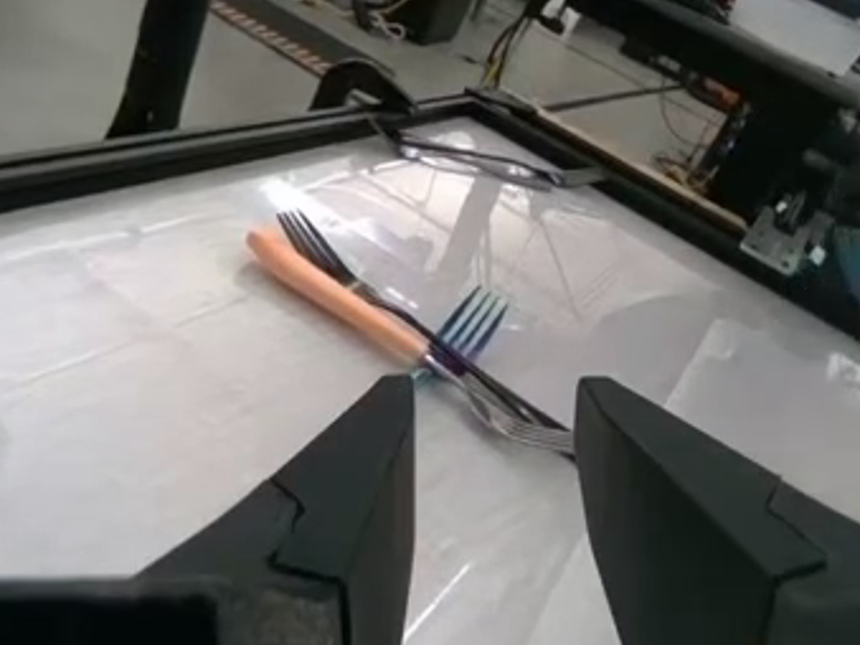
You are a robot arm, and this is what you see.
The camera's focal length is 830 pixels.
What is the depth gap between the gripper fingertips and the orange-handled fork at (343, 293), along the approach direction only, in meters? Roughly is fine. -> ~0.29 meters.
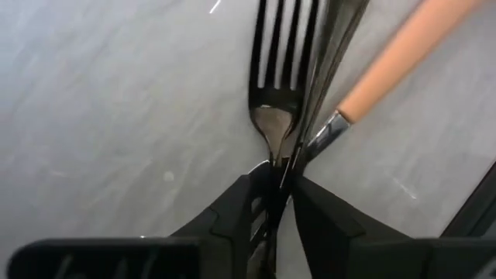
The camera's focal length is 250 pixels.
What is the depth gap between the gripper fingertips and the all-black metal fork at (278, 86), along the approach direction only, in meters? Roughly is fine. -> ~0.01 meters.
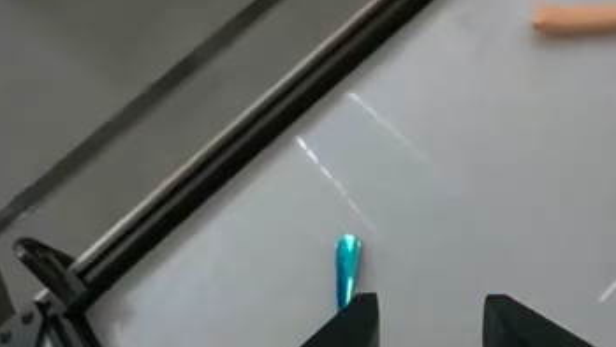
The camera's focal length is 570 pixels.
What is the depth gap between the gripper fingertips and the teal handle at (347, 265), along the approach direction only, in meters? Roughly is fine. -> ~0.24 meters.
